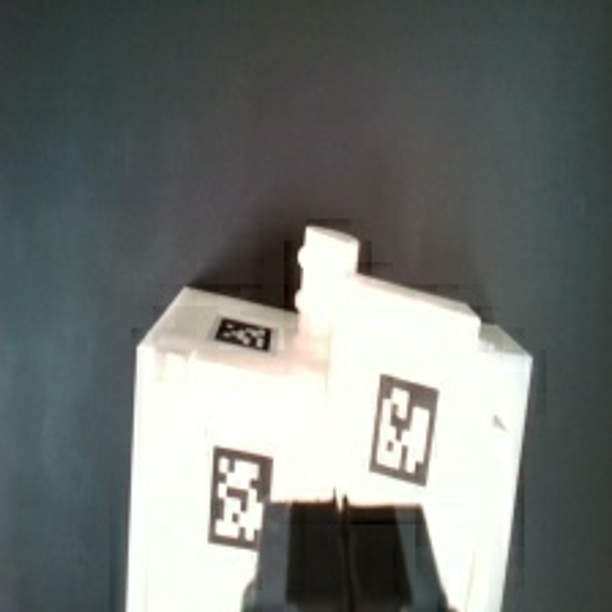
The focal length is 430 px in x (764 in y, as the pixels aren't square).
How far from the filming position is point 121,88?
0.18 meters

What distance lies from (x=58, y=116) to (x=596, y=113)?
231mm

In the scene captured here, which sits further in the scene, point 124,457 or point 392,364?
point 124,457

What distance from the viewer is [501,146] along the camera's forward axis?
189 millimetres

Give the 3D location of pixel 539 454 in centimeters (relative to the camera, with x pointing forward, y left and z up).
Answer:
(20.6, -10.9, -4.1)

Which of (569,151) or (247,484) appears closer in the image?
(247,484)

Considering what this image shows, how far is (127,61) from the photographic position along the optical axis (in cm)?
18.0

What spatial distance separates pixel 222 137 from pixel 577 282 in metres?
0.16

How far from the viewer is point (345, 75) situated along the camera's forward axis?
0.18 metres

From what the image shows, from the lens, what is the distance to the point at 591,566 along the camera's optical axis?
21.3 centimetres

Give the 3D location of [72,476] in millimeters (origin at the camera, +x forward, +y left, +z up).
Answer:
(199, 109, -45)

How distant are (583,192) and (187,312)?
0.17 meters

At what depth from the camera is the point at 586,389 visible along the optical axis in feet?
0.67

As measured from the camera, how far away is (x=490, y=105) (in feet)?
0.61

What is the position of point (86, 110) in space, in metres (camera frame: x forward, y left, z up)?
(0.181, 0.094, 0.045)

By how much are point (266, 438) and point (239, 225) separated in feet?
0.22

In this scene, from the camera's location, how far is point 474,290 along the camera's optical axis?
196mm

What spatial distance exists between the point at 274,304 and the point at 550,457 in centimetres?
13.7

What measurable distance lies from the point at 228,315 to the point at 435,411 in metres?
0.08

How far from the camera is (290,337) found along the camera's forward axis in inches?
6.63

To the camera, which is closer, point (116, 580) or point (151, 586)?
point (151, 586)
